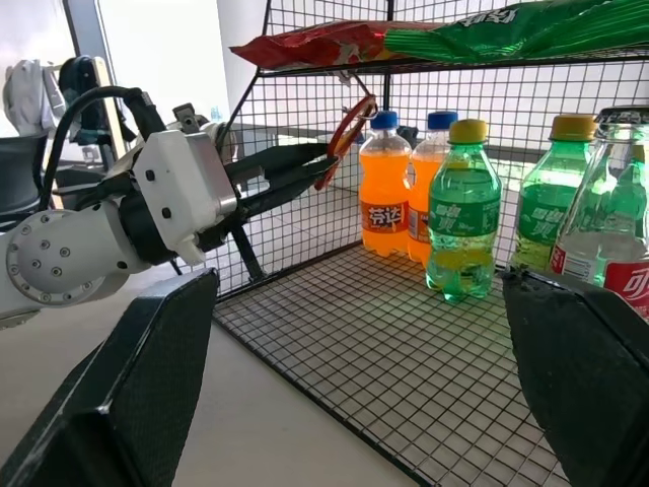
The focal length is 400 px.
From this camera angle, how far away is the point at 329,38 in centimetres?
25.4

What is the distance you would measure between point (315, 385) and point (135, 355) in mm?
231

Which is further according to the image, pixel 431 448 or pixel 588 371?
pixel 431 448

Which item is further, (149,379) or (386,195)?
(386,195)

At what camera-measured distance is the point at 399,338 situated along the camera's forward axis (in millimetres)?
323

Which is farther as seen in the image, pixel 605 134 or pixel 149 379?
pixel 605 134

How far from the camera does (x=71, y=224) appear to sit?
0.753 ft

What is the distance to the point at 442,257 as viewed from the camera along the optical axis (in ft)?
1.16

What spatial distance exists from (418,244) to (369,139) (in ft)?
0.42

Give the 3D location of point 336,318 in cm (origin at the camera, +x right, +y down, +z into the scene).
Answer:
(1.5, 6.6, 35.3)

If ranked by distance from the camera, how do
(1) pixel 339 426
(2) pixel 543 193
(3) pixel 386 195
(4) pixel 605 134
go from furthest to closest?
(3) pixel 386 195, (2) pixel 543 193, (1) pixel 339 426, (4) pixel 605 134

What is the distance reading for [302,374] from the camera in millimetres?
287

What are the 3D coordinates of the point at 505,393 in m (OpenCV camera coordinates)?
(0.123, 0.099, 0.263)

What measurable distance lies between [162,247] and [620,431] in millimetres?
233

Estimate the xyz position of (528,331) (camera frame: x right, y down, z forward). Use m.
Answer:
(0.046, 0.019, 0.087)

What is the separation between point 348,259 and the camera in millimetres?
461

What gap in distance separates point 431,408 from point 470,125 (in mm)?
215

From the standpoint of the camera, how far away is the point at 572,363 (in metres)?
0.07

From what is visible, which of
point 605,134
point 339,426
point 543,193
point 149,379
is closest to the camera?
point 149,379

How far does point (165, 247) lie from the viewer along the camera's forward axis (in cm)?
24.3

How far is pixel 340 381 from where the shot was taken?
27.9cm

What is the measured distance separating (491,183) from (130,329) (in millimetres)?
317

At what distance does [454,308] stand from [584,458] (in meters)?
0.30
